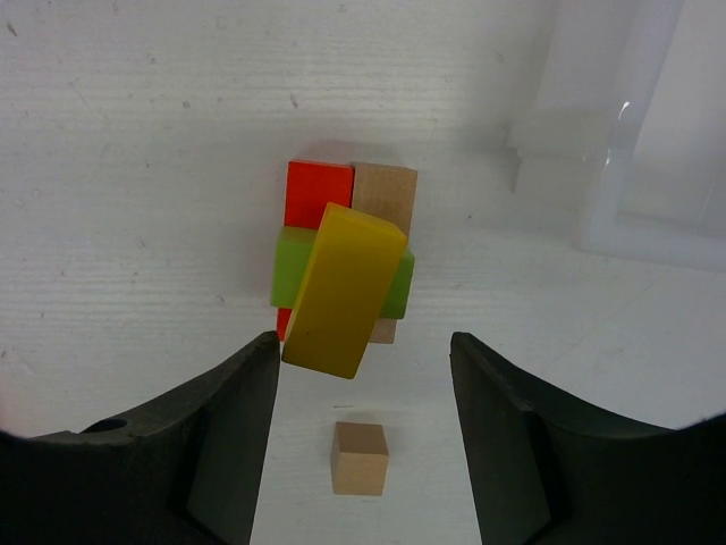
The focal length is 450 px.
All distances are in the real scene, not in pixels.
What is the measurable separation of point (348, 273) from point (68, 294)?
143 mm

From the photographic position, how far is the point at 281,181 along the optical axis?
19.4 centimetres

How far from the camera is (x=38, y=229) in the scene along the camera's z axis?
18.8cm

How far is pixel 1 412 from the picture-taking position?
211 mm

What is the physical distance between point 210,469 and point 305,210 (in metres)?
0.110

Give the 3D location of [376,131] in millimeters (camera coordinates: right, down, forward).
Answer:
(2, -64, 192)

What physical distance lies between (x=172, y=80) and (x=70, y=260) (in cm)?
9.0

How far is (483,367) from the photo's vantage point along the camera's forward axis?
10.7 cm

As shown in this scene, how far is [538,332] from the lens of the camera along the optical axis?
23.0 cm

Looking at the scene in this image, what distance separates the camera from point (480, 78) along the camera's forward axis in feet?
0.623

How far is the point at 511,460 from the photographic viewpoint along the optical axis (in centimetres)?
8.7

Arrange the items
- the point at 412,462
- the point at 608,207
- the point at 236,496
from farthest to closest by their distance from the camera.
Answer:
the point at 412,462
the point at 608,207
the point at 236,496

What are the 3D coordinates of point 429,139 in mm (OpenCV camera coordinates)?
(25, -61, 195)

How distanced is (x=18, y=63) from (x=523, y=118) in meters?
0.205

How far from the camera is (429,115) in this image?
0.192 metres

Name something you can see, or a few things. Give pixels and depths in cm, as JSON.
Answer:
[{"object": "wood blocks", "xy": [343, 290], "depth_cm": 13.9}]

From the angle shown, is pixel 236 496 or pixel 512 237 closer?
pixel 236 496

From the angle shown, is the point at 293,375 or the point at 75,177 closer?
the point at 75,177
